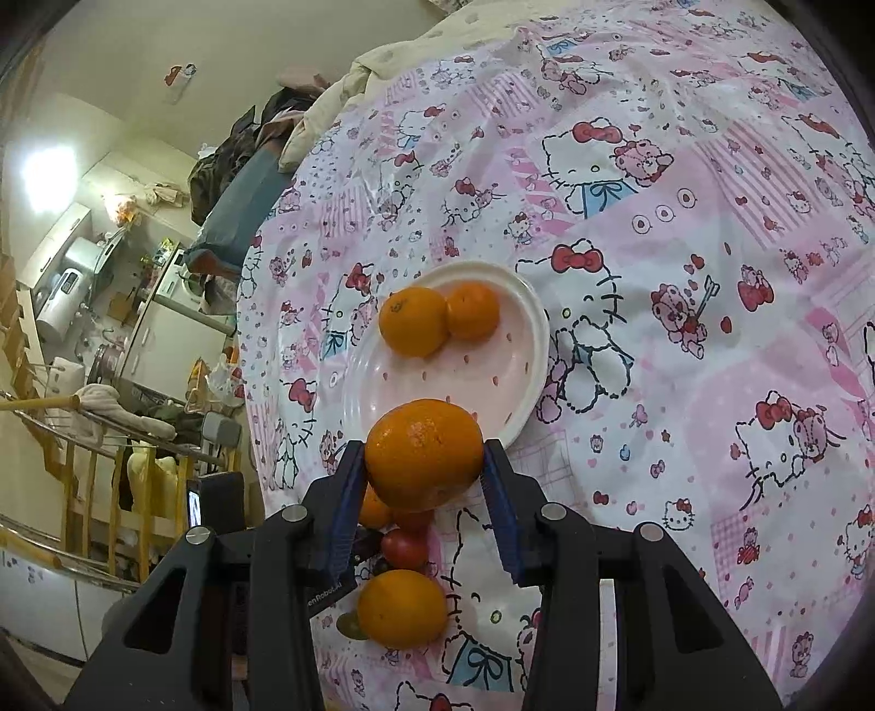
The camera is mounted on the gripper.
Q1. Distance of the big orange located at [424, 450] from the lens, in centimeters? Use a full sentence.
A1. In this image, the depth of the big orange located at [424, 450] is roughly 10.3 cm.

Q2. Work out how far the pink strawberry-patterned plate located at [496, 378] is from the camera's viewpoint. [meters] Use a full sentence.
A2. In this image, the depth of the pink strawberry-patterned plate located at [496, 378] is roughly 0.251 m.

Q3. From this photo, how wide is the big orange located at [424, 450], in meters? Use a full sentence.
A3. The true width of the big orange located at [424, 450] is 0.041 m.

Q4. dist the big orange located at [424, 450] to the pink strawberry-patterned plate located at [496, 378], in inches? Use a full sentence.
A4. Between the big orange located at [424, 450] and the pink strawberry-patterned plate located at [496, 378], the distance is 6.2 in.

